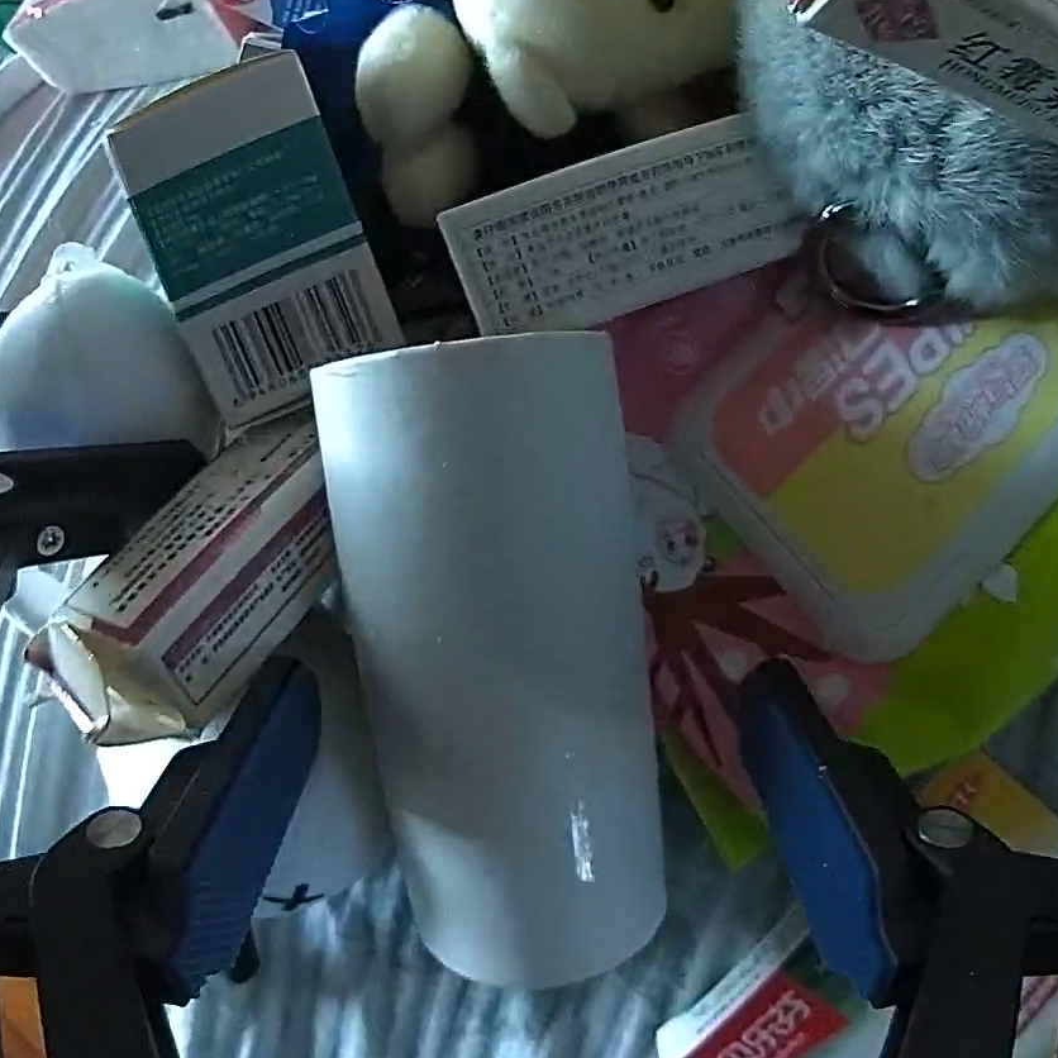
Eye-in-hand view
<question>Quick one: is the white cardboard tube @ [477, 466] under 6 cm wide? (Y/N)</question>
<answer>Y</answer>
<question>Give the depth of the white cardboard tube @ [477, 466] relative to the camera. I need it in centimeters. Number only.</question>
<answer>9.6</answer>
